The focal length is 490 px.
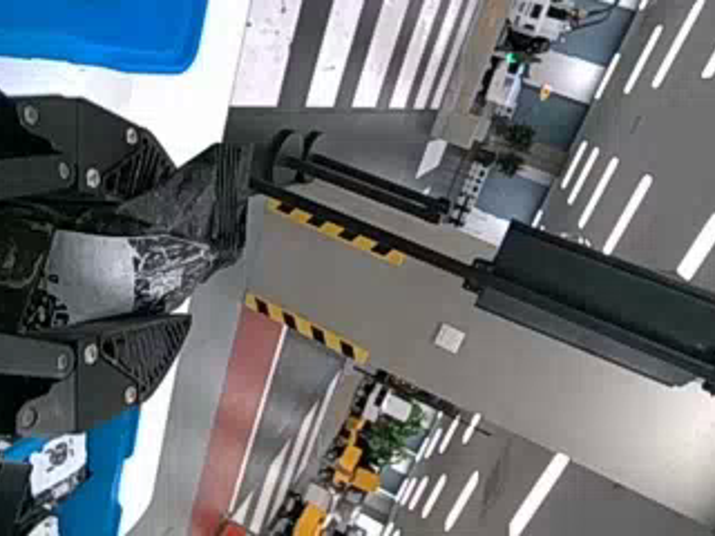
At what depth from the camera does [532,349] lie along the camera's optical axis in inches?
89.44

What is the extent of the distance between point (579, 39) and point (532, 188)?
2.677 m

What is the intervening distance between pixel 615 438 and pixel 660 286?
1.077 m

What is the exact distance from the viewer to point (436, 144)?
6.758 m

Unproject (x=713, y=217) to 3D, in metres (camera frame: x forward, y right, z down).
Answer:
(3.693, 2.693, -0.381)

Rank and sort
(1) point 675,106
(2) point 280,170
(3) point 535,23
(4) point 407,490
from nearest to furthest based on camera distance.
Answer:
(2) point 280,170 < (1) point 675,106 < (3) point 535,23 < (4) point 407,490

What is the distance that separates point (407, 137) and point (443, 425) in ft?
15.214

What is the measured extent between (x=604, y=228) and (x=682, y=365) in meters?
5.312

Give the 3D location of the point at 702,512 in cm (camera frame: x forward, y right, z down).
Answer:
(221.9, 156.2, 111.1)

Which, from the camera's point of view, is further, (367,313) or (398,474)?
(398,474)

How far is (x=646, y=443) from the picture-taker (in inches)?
87.00

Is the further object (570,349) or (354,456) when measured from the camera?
(354,456)

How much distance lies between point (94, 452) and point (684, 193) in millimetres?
5099

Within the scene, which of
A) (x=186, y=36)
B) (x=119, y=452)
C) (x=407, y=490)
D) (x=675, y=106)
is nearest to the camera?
(x=186, y=36)

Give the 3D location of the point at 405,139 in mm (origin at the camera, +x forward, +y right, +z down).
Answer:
(4856, 477, -1291)

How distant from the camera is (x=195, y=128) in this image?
50.0cm

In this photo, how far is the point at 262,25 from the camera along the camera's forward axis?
182.2 cm

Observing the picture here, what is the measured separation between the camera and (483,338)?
91.91 inches

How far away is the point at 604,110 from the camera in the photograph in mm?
8432

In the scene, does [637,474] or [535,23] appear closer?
[637,474]

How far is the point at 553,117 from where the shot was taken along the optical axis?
8.857 meters

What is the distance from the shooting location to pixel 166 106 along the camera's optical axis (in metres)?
0.447

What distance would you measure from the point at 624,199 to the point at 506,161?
3438 millimetres
